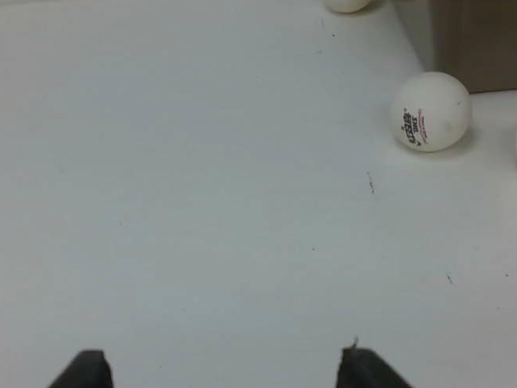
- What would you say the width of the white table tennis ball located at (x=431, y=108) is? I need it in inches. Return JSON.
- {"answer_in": 1.5}
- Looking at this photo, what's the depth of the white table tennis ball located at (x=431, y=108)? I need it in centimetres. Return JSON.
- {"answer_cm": 34.7}
